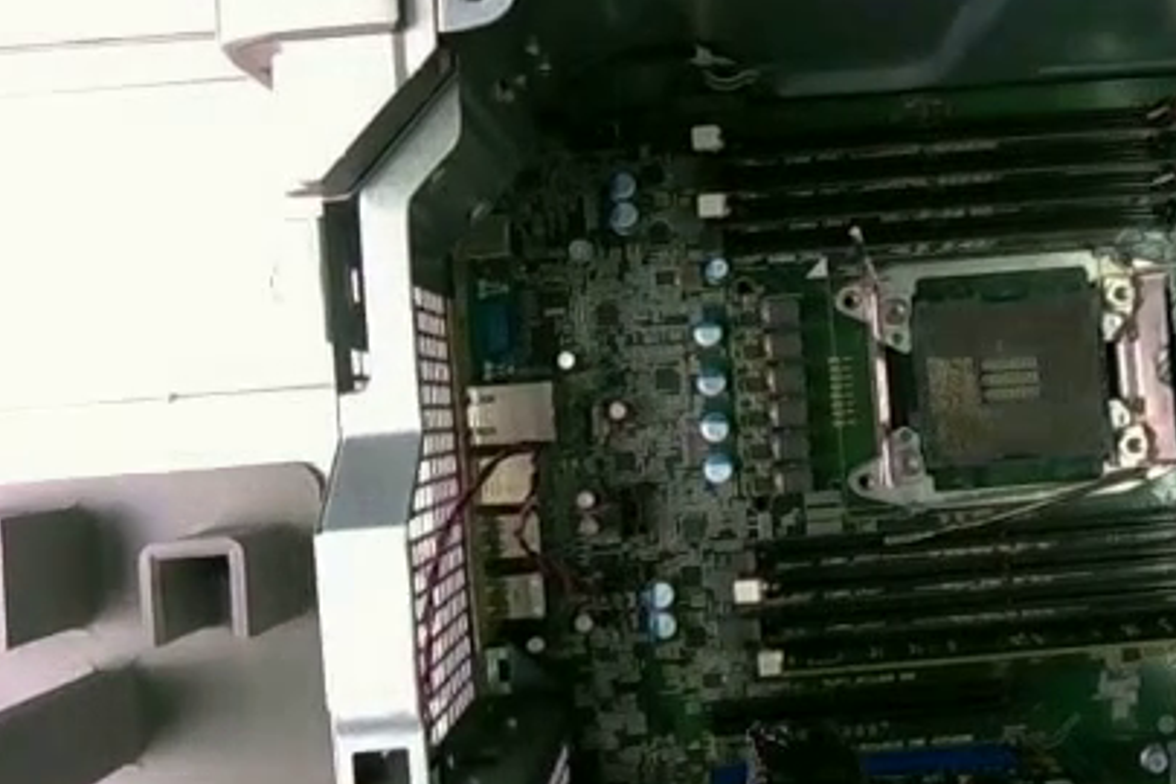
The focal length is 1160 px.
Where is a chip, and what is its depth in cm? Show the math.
Position in the image: (1006, 355)
Endpoints: (916, 376), (1105, 368)
Size in the image = √((1105 − 916)² + (376 − 368)²) = 189 px
Actual size ≈ 5.8 cm
Distance = focal length × actual size / size in the image = 1160 × 5.8 / 189 = 35.6 cm
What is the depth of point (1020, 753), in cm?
34.5
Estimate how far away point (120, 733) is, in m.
0.352
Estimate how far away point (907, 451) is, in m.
0.349
